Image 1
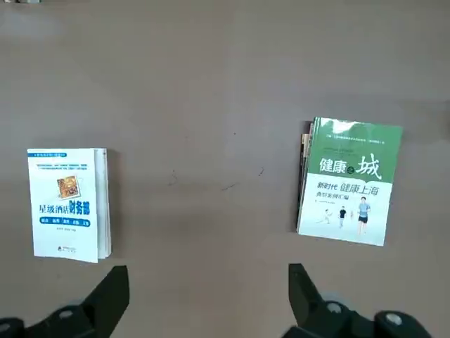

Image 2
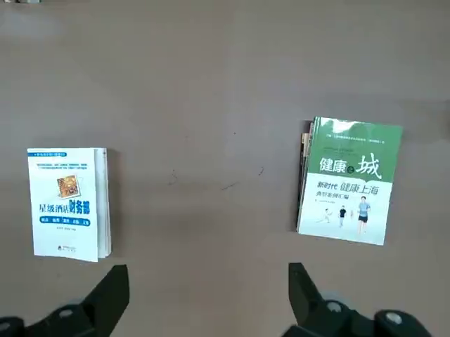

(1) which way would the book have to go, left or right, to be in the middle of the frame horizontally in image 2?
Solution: Right.
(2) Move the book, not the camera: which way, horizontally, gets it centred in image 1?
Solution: Right.
